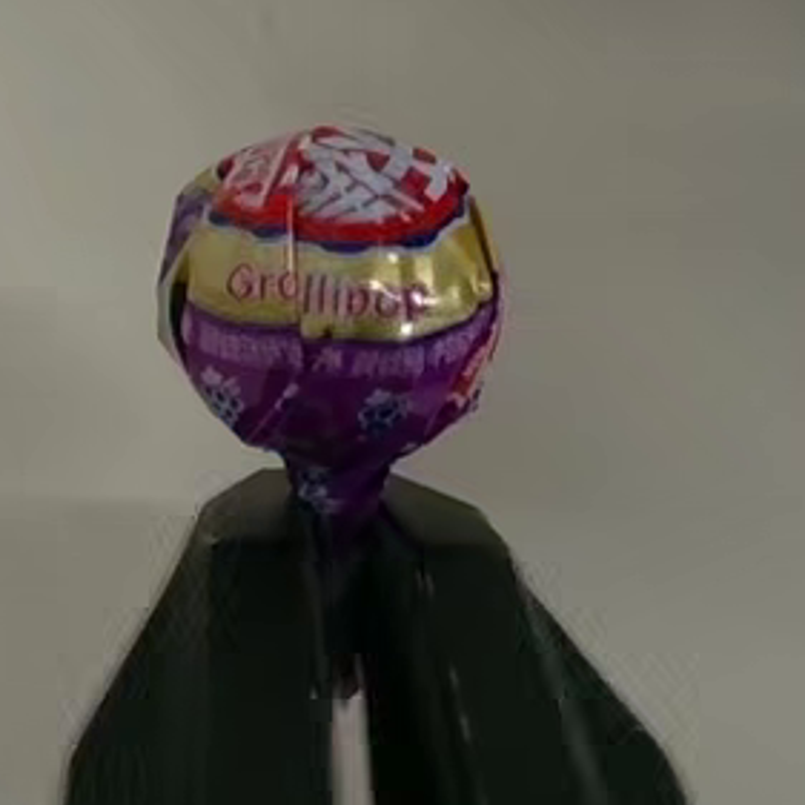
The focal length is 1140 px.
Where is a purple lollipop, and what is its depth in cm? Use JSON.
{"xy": [328, 299], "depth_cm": 8.1}
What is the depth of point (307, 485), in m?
0.09
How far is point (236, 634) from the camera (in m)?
0.07
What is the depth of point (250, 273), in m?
0.08
